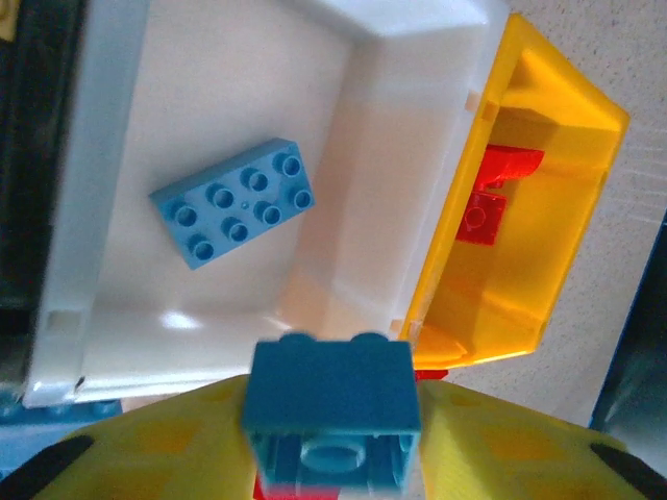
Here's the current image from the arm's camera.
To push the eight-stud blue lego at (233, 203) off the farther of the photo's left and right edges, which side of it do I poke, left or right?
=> left
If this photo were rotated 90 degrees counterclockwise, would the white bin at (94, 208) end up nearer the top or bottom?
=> bottom
